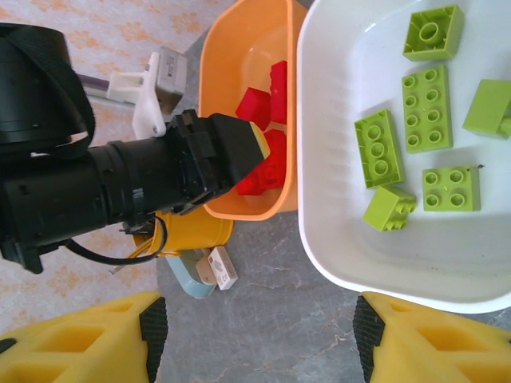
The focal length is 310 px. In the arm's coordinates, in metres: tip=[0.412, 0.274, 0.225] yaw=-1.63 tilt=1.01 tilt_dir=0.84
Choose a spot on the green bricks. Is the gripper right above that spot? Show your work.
Green bricks: at (427, 108)
Where the gripper would land: (480, 257)
Error right in the image ≈ -0.025 m
Error up in the image ≈ 0.112 m
Image right, in the arm's axes = (cos(yaw), sin(yaw)) = (cos(-1.63), sin(-1.63)) = (-0.059, -0.998)
Image up, in the arm's axes = (-sin(yaw), cos(yaw)) = (0.998, -0.059)
Move = error right · image right + error up · image up = -0.025 · (-0.059, -0.998) + 0.112 · (0.998, -0.059) = (0.113, 0.018) m
Goal = tip + move = (0.412, 0.274) + (0.113, 0.018) = (0.525, 0.292) m
Distance to move = √(0.113² + 0.018²) = 0.114 m
Lined up (within 0.02 m)? 0.114 ≥ 0.02, so no
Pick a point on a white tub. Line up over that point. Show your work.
White tub: at (335, 239)
Where the gripper would land: (480, 257)
Error right in the image ≈ -0.098 m
Error up in the image ≈ 0.009 m
Image right, in the arm's axes = (cos(yaw), sin(yaw)) = (cos(-1.63), sin(-1.63)) = (-0.059, -0.998)
Image up, in the arm's axes = (-sin(yaw), cos(yaw)) = (0.998, -0.059)
Move = error right · image right + error up · image up = -0.098 · (-0.059, -0.998) + 0.009 · (0.998, -0.059) = (0.015, 0.097) m
Goal = tip + move = (0.412, 0.274) + (0.015, 0.097) = (0.427, 0.371) m
Distance to move = √(0.015² + 0.097²) = 0.098 m
Lined up before moving (within 0.02 m)? 0.098 ≥ 0.02, so no
